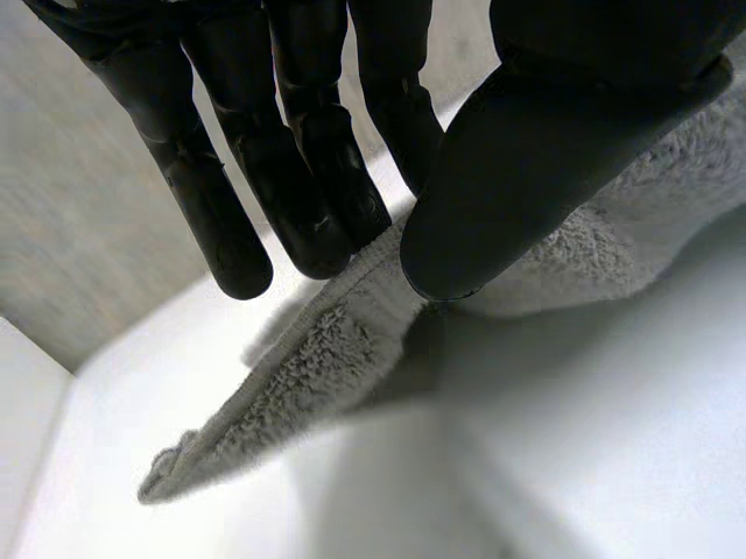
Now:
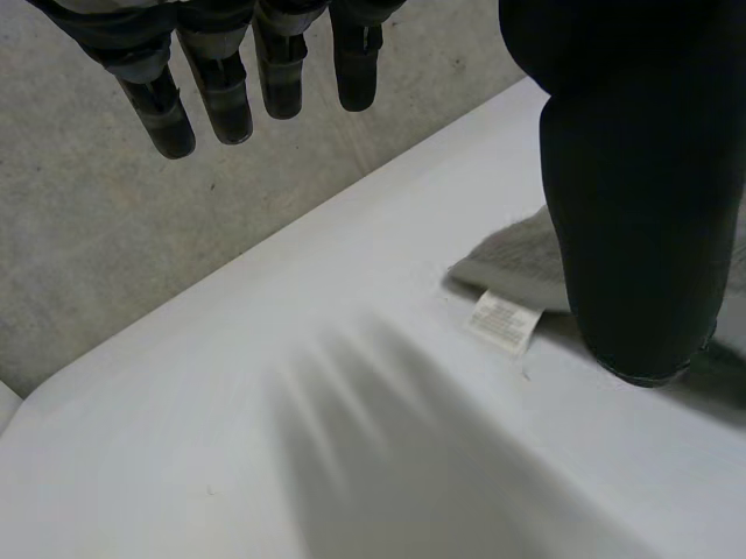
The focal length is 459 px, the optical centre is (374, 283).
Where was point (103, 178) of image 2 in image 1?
[137, 170]
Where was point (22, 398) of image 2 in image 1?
[71, 373]
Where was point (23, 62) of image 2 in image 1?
[63, 63]
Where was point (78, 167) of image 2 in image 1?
[114, 160]
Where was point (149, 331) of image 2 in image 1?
[187, 310]
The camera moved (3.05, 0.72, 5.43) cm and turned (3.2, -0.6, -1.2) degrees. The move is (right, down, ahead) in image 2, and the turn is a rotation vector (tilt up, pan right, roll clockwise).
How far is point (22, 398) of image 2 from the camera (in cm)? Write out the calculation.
Match in image 1: (71, 373)
Lens distortion: small
Corrected for the turn = (71, 373) rotated by (-3.2, 0.6, 1.2) degrees = (72, 393)
Parallax in x = 72 − 22 = 50 px
Pixels from centre = 72 − 374 = -302 px
Depth = (focal length × move right − pixels from centre × move ahead) / parallax = (459 × 3.05 − (-302) × 5.43) / 50 = (1399.95 − (-1639.86)) / 50 = 3039.81 / 50 = 60.8 cm
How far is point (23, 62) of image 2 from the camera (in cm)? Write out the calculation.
Match in image 1: (63, 63)
Lens distortion: small
Corrected for the turn = (63, 63) rotated by (-3.2, 0.6, 1.2) degrees = (82, 89)
Parallax in x = 82 − 23 = 59 px
Pixels from centre = 82 − 374 = -292 px
Depth = (focal length × move right − pixels from centre × move ahead) / parallax = (459 × 3.05 − (-292) × 5.43) / 59 = (1399.95 − (-1585.56)) / 59 = 2985.51 / 59 = 50.6 cm
